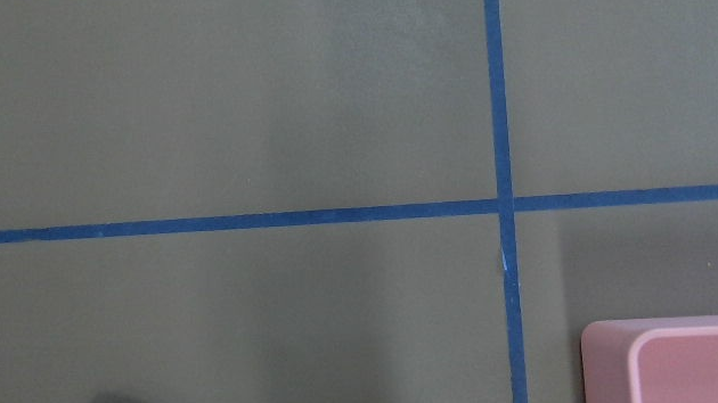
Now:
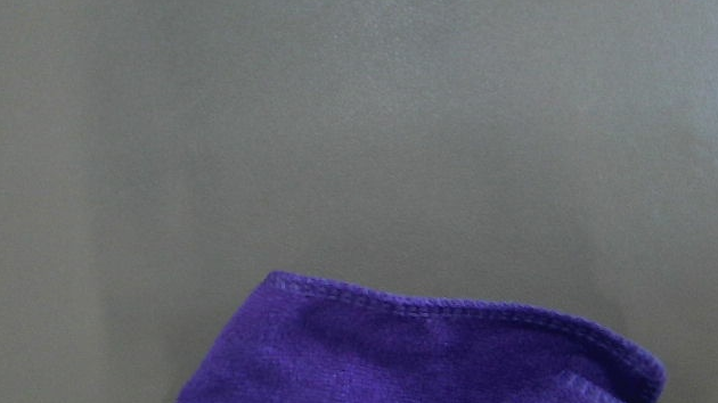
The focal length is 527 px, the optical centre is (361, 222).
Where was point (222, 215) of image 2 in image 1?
[76, 375]
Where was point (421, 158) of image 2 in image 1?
[164, 353]
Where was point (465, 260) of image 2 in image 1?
[182, 402]
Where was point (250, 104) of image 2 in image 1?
[90, 324]
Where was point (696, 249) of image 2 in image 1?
[287, 402]
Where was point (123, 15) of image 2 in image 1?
[37, 280]
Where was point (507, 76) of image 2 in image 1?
[205, 316]
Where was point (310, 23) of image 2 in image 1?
[118, 287]
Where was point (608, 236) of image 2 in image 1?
[246, 394]
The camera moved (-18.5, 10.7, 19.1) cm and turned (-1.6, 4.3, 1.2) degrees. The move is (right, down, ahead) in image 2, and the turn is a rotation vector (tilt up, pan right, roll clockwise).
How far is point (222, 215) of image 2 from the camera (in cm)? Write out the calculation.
Match in image 1: (76, 375)
Lens distortion: small
With the camera's turn undone = (76, 375) rotated by (1.6, -4.3, -1.2) degrees = (29, 372)
Disparity in x = 29 − 222 = -193 px
Pixels from centre = 29 − 361 = -332 px
Depth = (focal length × move right − pixels from centre × move ahead) / disparity = (527 × (-18.5) − (-332) × 19.1) / (-193) = (-9749.5 − (-6341.2)) / (-193) = -3408.3 / (-193) = 17.7 cm
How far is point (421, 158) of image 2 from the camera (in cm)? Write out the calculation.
Match in image 1: (164, 353)
Lens distortion: small
With the camera's turn undone = (164, 353) rotated by (1.6, -4.3, -1.2) degrees = (122, 346)
Disparity in x = 122 − 421 = -299 px
Pixels from centre = 122 − 361 = -239 px
Depth = (focal length × move right − pixels from centre × move ahead) / disparity = (527 × (-18.5) − (-239) × 19.1) / (-299) = (-9749.5 − (-4564.9)) / (-299) = -5184.6 / (-299) = 17.3 cm
